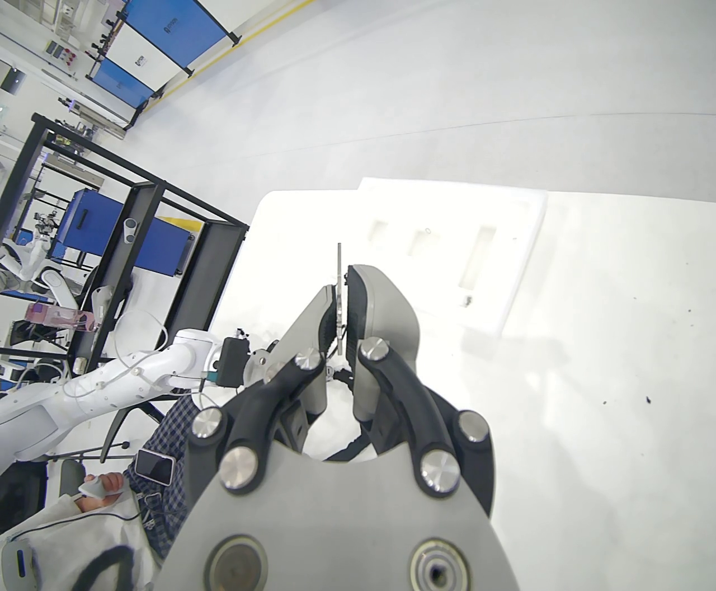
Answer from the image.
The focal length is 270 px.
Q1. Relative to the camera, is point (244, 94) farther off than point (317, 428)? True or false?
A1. true

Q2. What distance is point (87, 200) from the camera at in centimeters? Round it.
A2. 177 centimeters

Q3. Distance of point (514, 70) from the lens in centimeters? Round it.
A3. 108 centimeters

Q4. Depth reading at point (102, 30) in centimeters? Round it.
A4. 365 centimeters

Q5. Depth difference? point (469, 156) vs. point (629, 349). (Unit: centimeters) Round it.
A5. 82 centimeters

